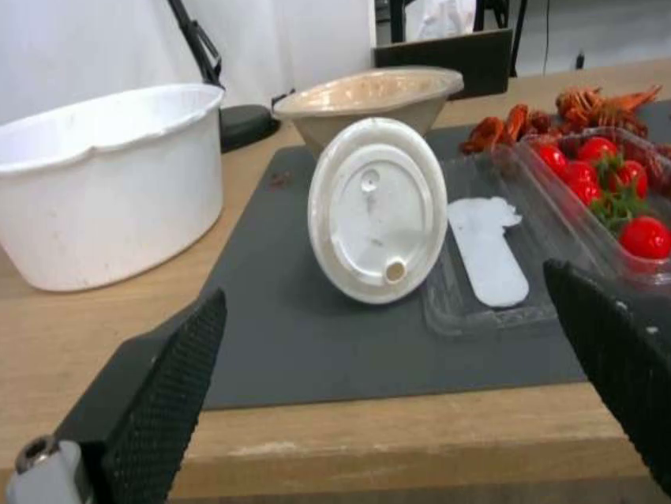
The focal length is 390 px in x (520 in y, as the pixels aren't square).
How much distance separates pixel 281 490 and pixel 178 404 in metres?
0.117

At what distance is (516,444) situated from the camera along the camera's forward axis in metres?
0.171

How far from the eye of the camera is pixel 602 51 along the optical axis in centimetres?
255.2

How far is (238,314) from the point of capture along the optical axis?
0.916 feet

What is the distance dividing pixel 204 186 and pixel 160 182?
0.166 feet

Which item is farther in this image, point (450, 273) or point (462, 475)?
point (450, 273)

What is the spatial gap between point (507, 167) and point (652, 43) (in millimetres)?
3125

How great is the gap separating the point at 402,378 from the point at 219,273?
18.4cm

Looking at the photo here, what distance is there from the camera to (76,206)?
0.980ft

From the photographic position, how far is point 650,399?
2.97 inches

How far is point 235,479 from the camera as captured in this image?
193 millimetres

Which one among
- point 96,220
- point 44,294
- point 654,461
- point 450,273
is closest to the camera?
point 654,461

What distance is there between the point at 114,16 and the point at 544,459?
877 millimetres

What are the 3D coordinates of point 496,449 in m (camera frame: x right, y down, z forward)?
(0.074, 0.068, 0.173)

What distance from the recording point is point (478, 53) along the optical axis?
63.4 centimetres

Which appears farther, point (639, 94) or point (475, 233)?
point (639, 94)

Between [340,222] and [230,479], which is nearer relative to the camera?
[230,479]

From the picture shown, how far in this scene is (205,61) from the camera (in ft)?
2.044

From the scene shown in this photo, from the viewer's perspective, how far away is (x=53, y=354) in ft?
0.922

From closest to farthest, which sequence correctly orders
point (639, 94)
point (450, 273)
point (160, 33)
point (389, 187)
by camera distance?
1. point (389, 187)
2. point (450, 273)
3. point (639, 94)
4. point (160, 33)

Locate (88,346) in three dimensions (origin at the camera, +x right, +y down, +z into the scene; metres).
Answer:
(-0.177, 0.051, 0.282)

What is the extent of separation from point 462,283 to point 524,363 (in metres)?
0.064

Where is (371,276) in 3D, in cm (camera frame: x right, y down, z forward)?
(2.3, 1.2, 24.3)
